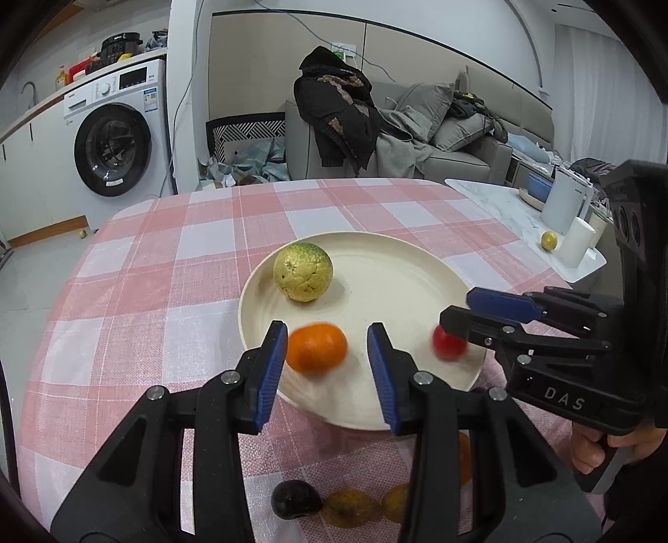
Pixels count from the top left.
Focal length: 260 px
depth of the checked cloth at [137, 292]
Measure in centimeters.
23.8
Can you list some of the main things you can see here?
Fruit, a plate, a checked tablecloth, grippers, a washing machine, a sofa and clothes
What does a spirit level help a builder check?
Whether a surface is level or upright
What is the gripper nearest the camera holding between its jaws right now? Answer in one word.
Nothing
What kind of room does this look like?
A home living area with a kitchen counter
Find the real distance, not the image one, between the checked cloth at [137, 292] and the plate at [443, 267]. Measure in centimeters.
35.6
